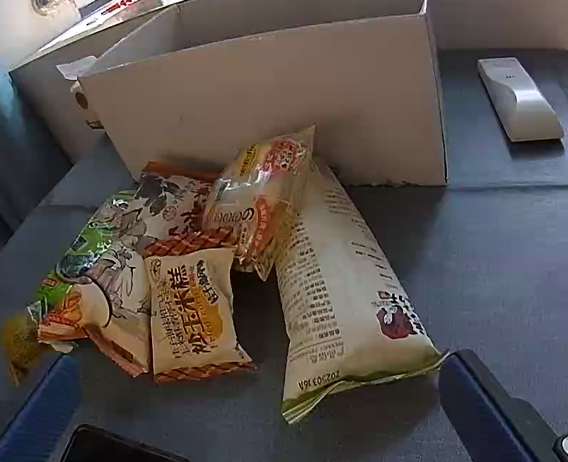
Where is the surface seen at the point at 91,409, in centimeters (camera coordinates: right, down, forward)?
(-11.1, 10.5, 22.2)

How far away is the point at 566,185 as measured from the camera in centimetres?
24.7

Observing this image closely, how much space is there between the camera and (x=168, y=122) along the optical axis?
1.066ft

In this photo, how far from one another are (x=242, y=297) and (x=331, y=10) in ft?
1.032

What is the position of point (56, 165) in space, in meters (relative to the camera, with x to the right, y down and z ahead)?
(-0.424, -0.124, 0.731)

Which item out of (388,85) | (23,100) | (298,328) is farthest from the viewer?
(23,100)

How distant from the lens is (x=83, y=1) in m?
0.895

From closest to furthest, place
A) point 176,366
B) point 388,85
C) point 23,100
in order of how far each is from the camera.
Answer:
point 176,366 → point 388,85 → point 23,100

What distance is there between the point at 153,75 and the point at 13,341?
0.687ft

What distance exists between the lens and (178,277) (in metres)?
0.221

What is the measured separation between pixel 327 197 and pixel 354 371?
0.356 feet

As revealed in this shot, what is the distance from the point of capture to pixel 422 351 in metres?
0.176

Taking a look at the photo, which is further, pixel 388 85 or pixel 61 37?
pixel 61 37

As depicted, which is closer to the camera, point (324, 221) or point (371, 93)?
point (324, 221)

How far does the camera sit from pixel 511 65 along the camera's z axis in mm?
352

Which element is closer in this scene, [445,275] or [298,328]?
[298,328]

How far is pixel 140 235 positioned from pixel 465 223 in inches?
7.78

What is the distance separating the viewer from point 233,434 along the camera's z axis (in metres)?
0.193

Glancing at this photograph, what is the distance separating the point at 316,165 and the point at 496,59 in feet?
0.818

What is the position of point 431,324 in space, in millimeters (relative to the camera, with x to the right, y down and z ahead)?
(76, 47, 209)

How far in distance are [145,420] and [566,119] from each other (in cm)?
37.2

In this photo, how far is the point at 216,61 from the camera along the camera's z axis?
10.69 inches

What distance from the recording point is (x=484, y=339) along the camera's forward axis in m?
0.193
